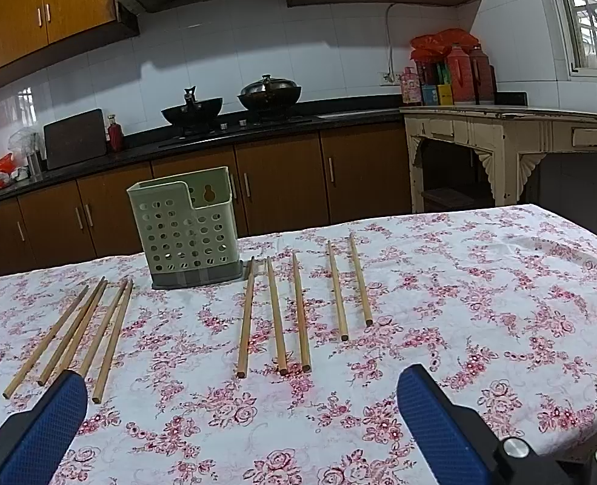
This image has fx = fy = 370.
Range to the spot at (257, 130) in cm? Answer in JSON.
Answer:
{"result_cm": 162}
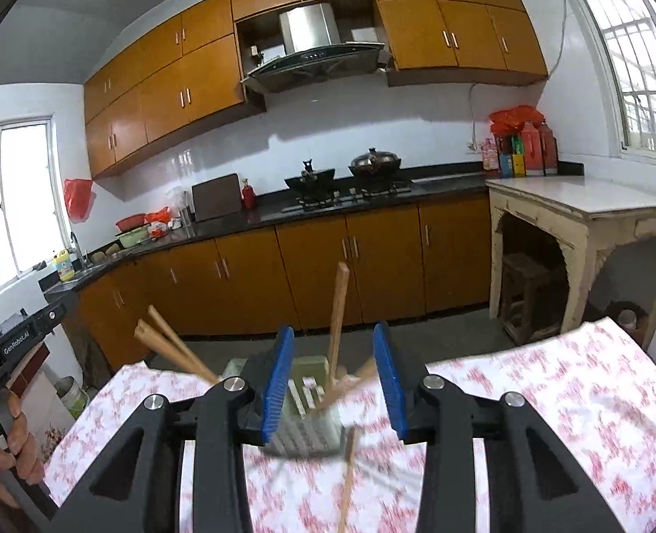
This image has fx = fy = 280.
Range to the spot at (190, 261) in cm? Answer in JSON.
Answer:
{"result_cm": 160}
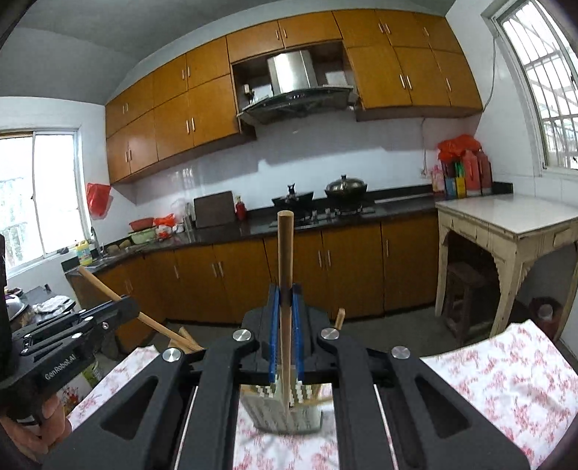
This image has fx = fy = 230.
Range to the spot at (215, 203) in cm? Answer in JSON.
Answer:
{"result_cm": 207}
